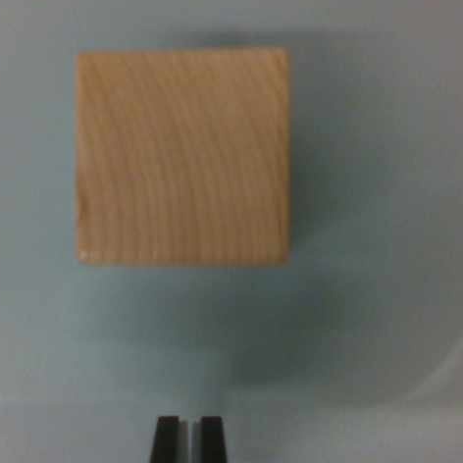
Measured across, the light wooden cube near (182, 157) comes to 0.043 metres.
